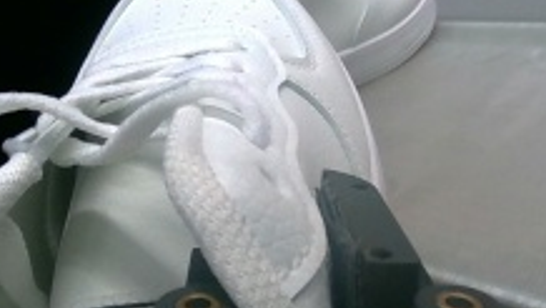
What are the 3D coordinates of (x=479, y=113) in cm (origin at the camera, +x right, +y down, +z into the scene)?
(12.5, -2.4, 33.7)

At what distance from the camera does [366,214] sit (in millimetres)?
90

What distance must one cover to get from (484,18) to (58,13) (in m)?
1.209

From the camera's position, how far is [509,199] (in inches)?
10.69

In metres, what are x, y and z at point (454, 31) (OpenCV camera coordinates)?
(0.137, -0.092, 0.424)

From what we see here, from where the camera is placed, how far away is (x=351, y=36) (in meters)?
0.371

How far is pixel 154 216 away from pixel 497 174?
0.753 ft

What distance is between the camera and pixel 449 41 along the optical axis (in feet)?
1.364

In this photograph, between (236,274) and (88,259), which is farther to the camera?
(88,259)

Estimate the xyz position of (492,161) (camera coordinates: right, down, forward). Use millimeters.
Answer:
(118, 4, 298)

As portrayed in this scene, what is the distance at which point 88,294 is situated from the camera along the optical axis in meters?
0.100

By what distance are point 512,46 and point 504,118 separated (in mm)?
86

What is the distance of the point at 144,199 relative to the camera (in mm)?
111

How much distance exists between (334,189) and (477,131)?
0.248 m

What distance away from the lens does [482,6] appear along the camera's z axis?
1663 mm

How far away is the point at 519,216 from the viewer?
0.260 metres

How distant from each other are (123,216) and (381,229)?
53 millimetres

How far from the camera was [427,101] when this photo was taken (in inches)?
14.21
